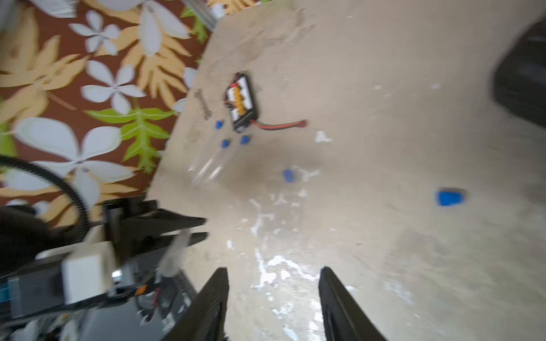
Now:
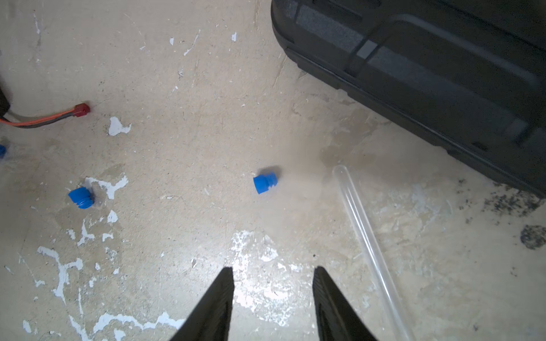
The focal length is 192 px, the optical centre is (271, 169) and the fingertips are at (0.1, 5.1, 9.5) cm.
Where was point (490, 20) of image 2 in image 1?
out of view
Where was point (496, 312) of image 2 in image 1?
out of view
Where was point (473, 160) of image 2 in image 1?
out of view
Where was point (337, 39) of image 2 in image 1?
out of view
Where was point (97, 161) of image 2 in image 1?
[302, 156]
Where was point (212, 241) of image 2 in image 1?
[380, 233]
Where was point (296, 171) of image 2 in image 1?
[487, 198]
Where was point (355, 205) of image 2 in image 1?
out of view
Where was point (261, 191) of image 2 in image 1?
[440, 205]
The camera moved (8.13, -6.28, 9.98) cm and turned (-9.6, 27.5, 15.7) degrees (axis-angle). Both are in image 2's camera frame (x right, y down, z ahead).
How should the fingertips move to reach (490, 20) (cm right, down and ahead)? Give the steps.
Match in image 1: out of view, so can't triangulate
Depth by eye ≈ 9.9 cm
Right of the camera ≈ 11.4 cm
Down from the camera ≈ -7.3 cm
From the fingertips = (right, down, depth) − fingertips = (11.4, -7.3, 9.9) − (0.1, 5.1, 9.5) = (11.3, -12.4, 0.4) cm
Would closing now pinch that exact spot? no
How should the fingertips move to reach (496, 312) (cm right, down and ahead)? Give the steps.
Match in image 1: out of view, so can't triangulate
Depth by eye ≈ 15.7 cm
Right of the camera ≈ 18.5 cm
Down from the camera ≈ 11.0 cm
From the fingertips = (right, down, depth) − fingertips = (18.5, 11.0, 15.7) − (0.1, 5.1, 9.5) = (18.4, 5.9, 6.2) cm
Would closing now pinch that exact spot? no
